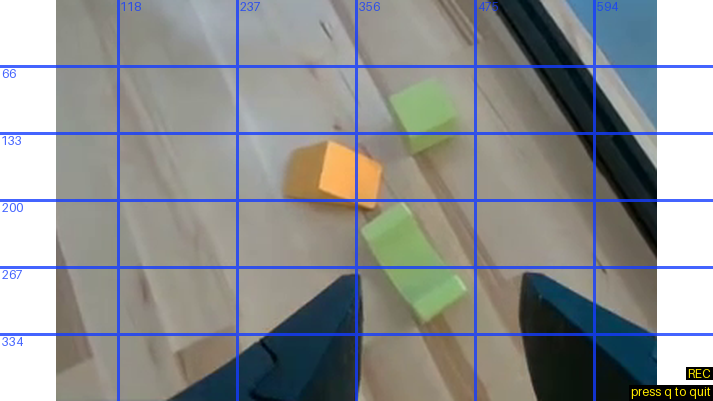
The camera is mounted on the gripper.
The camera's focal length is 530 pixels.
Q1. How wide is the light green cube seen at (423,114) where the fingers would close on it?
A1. Roughly 3.4cm.

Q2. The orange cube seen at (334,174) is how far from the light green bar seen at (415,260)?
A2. Roughly 6.8cm.

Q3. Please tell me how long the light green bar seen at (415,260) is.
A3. Roughly 6.2cm.

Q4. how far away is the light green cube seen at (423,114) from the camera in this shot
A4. Roughly 30.5cm.

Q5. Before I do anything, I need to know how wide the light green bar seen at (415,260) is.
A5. Roughly 3.1cm.

